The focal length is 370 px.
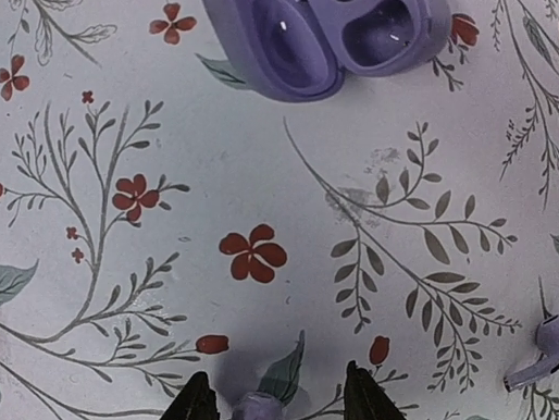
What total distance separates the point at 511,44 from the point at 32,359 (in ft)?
0.626

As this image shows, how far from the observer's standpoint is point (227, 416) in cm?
10.3

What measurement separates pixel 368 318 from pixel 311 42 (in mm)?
76

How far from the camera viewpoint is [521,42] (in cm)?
9.9

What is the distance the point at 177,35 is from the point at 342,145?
0.055 m

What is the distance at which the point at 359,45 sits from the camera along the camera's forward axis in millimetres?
79

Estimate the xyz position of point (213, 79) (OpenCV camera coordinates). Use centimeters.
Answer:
(-1.8, -3.5, 9.4)

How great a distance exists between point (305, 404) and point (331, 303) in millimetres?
34

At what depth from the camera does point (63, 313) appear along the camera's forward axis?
9.7 centimetres

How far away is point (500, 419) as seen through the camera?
0.361 ft

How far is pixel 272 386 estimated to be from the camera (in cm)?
10.3

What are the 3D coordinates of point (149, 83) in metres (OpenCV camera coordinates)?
(-0.036, -0.035, 0.093)

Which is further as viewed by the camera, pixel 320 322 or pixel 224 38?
pixel 320 322

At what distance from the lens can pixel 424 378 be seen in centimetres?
10.6

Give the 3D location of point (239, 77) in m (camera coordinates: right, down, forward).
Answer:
(-0.011, -0.035, 0.095)

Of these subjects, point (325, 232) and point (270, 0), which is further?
point (325, 232)

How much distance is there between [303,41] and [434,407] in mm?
120

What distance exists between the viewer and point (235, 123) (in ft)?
0.314

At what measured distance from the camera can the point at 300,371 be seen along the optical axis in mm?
103

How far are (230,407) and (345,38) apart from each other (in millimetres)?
107
